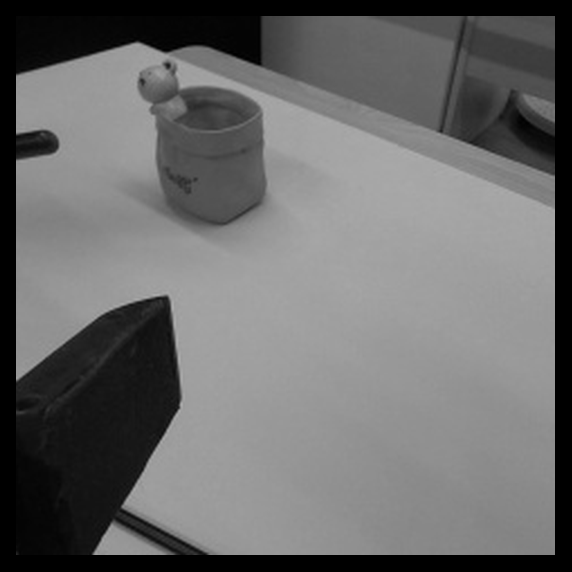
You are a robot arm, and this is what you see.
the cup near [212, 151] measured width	8 cm
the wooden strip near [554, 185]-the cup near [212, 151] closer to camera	the cup
